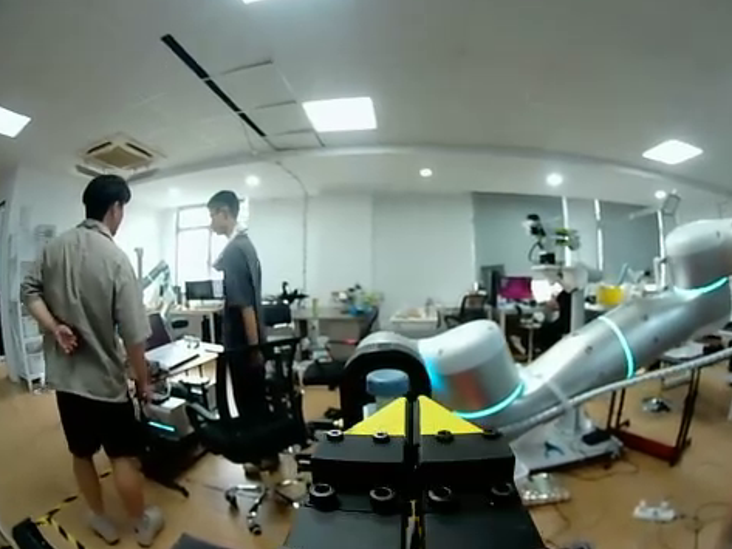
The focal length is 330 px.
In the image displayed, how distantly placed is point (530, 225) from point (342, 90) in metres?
1.76

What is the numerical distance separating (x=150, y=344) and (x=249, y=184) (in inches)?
129.50

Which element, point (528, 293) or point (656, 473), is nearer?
point (656, 473)

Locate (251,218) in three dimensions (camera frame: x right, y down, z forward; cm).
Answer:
(-191.0, -91.0, 516.8)

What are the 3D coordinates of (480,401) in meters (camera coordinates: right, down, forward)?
(0.132, 0.151, 0.352)

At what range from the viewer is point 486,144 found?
10.994ft

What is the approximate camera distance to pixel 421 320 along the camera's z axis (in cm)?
327.8

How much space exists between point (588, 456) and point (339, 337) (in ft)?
8.86

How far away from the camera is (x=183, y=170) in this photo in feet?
11.89

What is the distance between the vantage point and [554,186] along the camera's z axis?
4291 millimetres

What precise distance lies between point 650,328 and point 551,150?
12.463ft

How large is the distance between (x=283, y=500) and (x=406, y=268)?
12.704ft

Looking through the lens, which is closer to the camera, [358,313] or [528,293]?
[358,313]

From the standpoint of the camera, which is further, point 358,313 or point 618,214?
point 618,214

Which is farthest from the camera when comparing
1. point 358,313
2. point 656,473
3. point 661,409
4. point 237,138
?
point 358,313

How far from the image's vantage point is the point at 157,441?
172.1 centimetres

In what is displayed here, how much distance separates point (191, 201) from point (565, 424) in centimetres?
591.3

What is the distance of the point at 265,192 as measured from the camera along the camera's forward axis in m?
4.91

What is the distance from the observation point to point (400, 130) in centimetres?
313.2

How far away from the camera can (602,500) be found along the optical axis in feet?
3.50

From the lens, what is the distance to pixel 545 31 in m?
1.36

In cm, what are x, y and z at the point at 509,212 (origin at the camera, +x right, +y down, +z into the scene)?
(231.8, -102.2, 491.8)

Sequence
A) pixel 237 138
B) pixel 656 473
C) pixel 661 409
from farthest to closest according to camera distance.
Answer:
pixel 237 138
pixel 661 409
pixel 656 473
